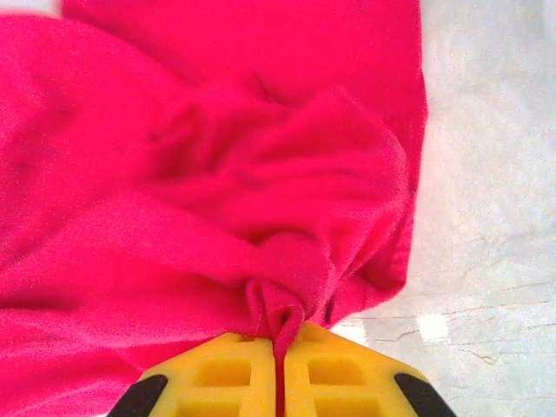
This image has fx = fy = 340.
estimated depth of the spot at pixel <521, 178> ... 18.5 centimeters
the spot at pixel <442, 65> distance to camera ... 18.0 centimeters
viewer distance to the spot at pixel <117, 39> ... 19.2 centimeters
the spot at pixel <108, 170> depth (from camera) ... 20.1 centimeters
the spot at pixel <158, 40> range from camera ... 19.5 centimeters
